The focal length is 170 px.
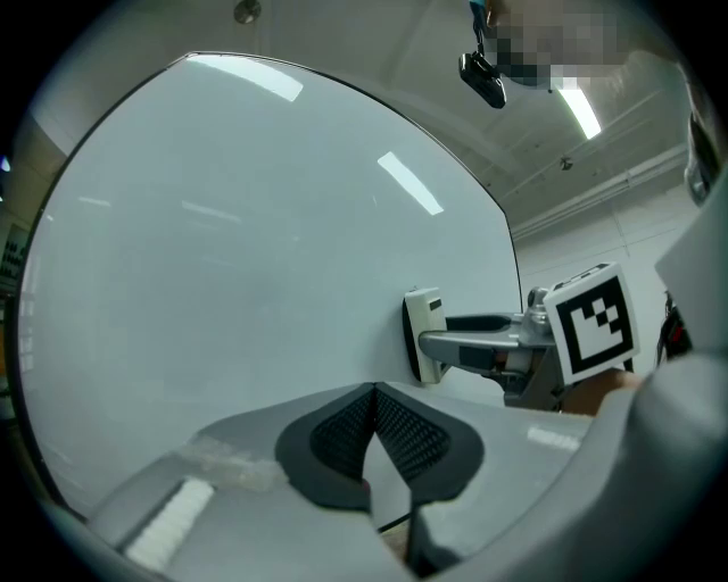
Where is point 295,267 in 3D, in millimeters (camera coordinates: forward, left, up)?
(159, 70, 24)

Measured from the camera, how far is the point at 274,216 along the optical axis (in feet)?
0.51

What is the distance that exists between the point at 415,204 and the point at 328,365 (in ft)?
0.89

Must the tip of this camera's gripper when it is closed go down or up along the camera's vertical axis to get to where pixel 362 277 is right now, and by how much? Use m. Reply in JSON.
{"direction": "up", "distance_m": 0.070}

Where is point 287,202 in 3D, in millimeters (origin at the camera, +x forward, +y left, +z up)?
(163, 86, 97)

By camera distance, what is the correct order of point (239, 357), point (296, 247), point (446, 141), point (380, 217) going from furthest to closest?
point (446, 141) → point (380, 217) → point (296, 247) → point (239, 357)

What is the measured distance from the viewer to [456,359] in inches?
5.78

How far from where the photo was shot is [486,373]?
0.13m

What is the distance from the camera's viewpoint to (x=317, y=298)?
16.5 cm

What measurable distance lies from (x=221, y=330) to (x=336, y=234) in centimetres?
14.7

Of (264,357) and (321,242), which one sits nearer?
(264,357)

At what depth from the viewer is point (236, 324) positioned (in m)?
0.12

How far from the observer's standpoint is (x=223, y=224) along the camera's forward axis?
0.13 m

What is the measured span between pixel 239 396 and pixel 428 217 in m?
0.34

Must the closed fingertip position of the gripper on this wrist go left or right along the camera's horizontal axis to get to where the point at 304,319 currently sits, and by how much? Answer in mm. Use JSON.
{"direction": "left", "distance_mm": 67}

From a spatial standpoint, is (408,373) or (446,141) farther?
(446,141)

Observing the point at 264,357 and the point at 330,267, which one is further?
the point at 330,267

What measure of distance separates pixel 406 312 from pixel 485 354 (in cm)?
10.4

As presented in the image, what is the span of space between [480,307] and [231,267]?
39.9cm

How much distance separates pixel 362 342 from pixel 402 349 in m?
0.06

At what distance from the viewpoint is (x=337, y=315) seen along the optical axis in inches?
6.73

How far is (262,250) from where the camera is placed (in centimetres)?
14.5

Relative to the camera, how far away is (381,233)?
0.709 ft

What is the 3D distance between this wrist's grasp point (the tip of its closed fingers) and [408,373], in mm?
111

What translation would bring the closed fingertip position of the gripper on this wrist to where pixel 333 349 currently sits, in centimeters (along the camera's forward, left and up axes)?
(5.2, 4.1, -0.2)

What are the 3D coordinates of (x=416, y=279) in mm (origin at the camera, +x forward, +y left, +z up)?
(232, -68, 19)

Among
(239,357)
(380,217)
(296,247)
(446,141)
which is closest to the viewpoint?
(239,357)
